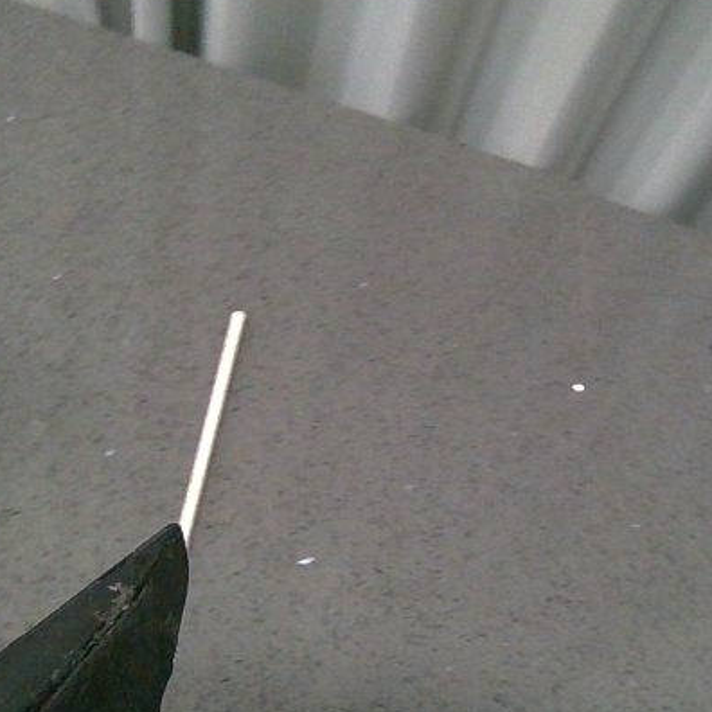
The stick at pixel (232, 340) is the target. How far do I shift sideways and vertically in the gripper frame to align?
Left 10.8 centimetres / down 10.8 centimetres.
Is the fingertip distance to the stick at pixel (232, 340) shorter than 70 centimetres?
Yes.
